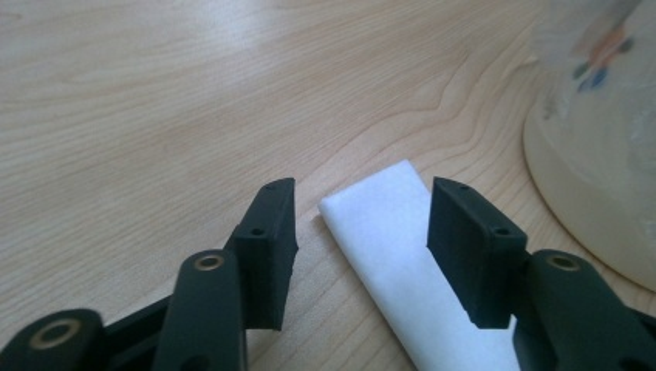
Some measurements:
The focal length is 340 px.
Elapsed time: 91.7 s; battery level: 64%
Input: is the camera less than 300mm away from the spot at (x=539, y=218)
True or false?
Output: true
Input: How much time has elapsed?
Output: The elapsed time is 91.7 s.
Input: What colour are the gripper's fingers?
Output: The gripper's fingers are black.
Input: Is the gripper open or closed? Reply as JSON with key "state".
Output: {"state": "open"}
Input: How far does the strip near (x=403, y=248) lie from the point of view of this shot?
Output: 120mm
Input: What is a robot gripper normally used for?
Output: It is normally used for grasping and holding objects.
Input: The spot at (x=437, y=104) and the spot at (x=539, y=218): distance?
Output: 77mm
